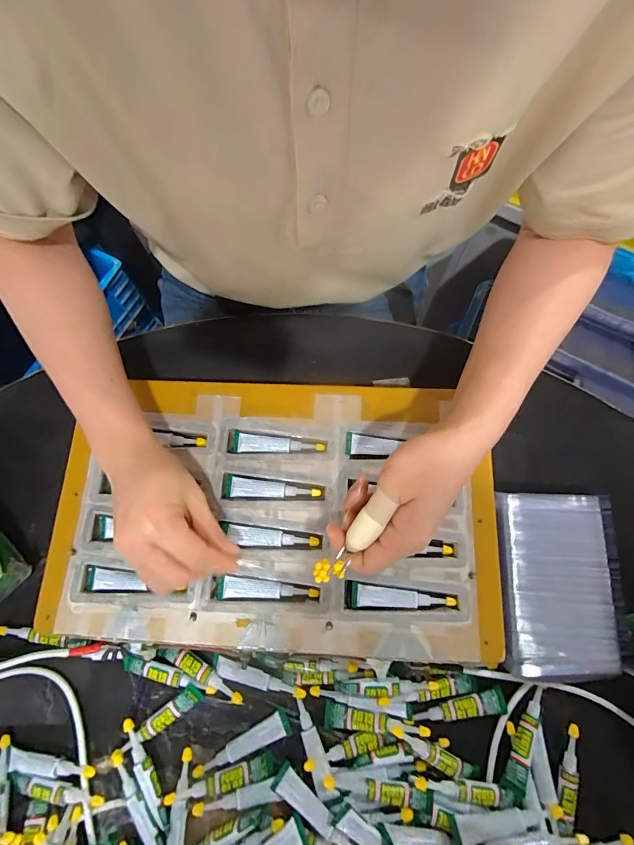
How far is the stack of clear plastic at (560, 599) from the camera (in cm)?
33.1
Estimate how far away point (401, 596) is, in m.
0.318
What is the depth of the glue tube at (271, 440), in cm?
35.9
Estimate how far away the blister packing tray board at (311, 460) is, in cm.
34.2
